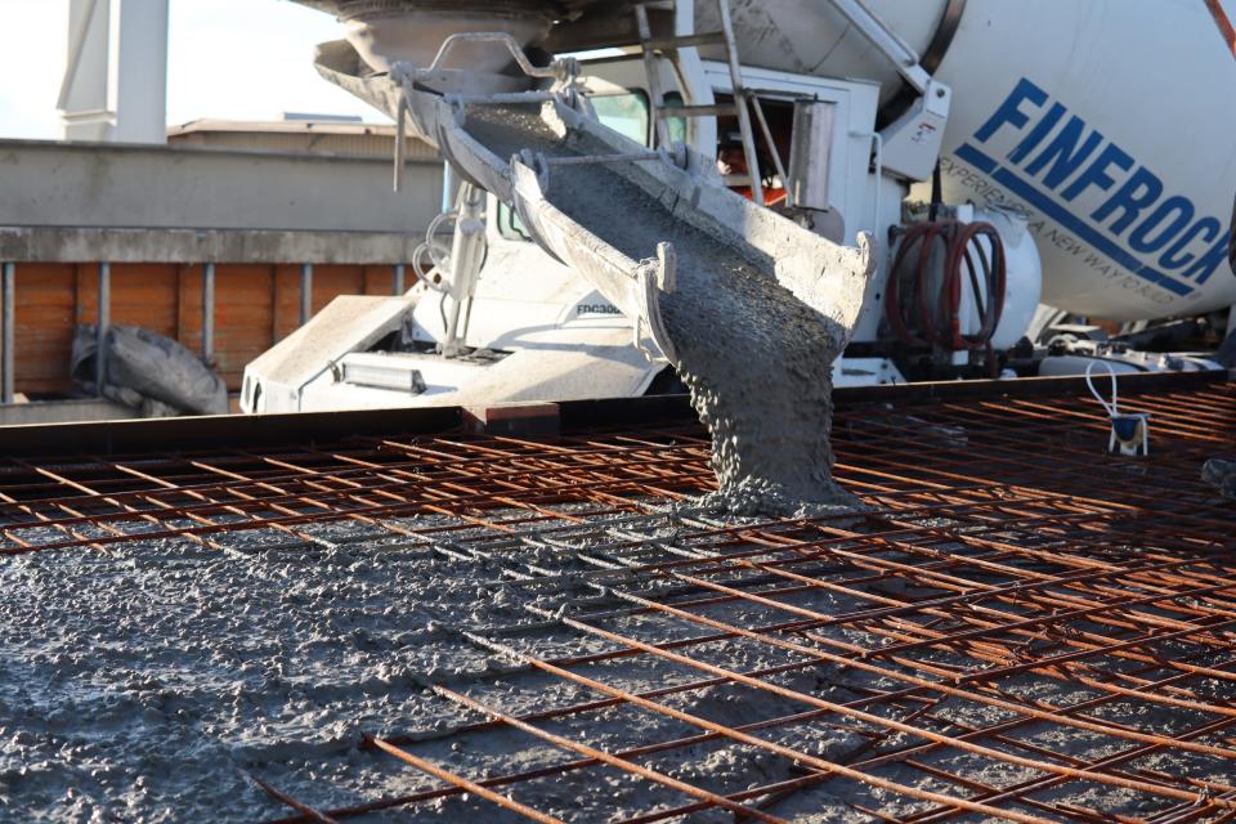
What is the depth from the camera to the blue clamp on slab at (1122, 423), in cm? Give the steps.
Opposite edges: (1101, 362), (1132, 456)
True size across the line of sight ≈ 36.8 cm
Size in pixels = sqrt((1132 - 1101)^2 + (456 - 362)^2) = 99 px
Focal length ≈ 1520 px
Depth = focal length * true size / size in pixels = 1520 * 36.8 / 99 = 565.0 cm
